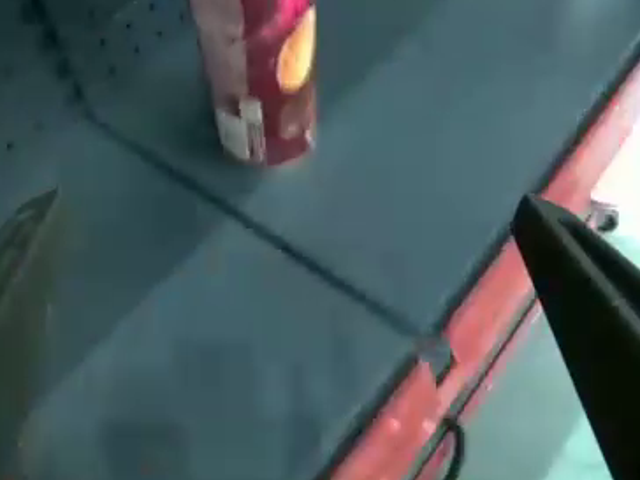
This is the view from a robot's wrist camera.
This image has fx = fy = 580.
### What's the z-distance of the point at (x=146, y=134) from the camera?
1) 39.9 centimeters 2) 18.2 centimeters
1) 39.9 centimeters

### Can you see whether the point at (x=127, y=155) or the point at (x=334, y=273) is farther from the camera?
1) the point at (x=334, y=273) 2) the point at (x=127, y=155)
2) the point at (x=127, y=155)

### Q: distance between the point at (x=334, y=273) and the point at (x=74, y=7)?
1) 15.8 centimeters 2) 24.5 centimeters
2) 24.5 centimeters

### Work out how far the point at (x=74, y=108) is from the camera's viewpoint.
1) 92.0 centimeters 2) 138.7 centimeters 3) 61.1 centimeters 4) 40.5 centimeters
4) 40.5 centimeters

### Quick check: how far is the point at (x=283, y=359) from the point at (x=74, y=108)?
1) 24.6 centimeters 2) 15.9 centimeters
1) 24.6 centimeters

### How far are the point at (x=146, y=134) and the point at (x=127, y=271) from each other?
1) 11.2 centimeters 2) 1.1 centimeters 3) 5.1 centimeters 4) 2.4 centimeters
1) 11.2 centimeters

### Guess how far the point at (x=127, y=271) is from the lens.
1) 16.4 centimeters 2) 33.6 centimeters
2) 33.6 centimeters

